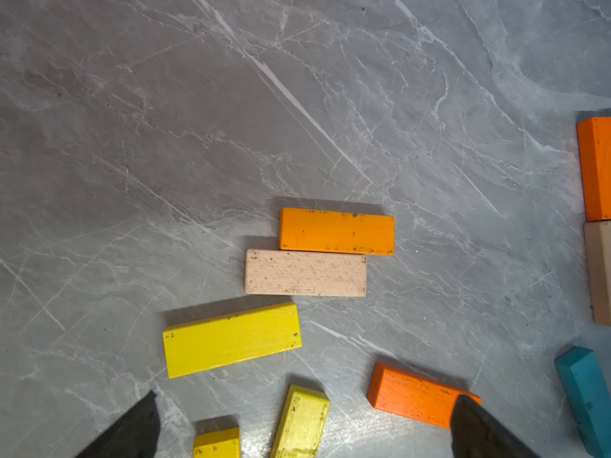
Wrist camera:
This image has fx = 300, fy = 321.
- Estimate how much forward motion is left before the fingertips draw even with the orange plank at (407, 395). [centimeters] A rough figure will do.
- 9 centimeters
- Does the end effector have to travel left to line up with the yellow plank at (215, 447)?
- yes
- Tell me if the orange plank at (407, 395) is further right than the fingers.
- yes
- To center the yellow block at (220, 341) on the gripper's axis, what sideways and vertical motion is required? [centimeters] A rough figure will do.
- 6 centimeters left, 5 centimeters down
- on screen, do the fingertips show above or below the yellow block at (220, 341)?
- below
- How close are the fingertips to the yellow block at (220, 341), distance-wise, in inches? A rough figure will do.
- 5 inches
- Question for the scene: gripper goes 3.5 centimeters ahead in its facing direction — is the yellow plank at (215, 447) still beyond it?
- yes
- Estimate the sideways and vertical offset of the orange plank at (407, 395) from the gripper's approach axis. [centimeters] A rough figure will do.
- 7 centimeters right, 11 centimeters down
